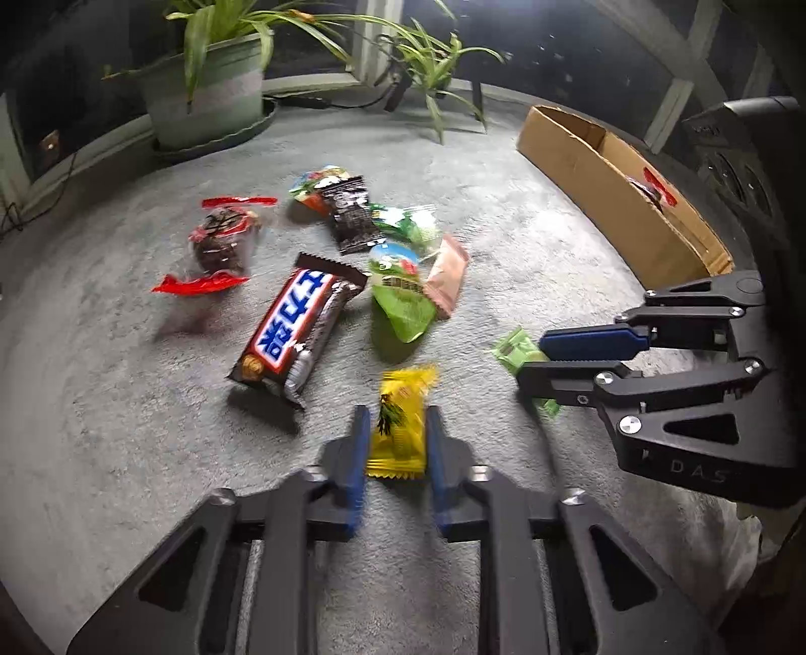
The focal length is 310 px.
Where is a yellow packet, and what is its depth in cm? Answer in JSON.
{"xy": [398, 437], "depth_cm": 11.3}
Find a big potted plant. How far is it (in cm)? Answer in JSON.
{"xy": [191, 112], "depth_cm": 18.3}
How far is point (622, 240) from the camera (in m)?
0.21
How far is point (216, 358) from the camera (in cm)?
13.2
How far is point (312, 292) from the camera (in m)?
0.14
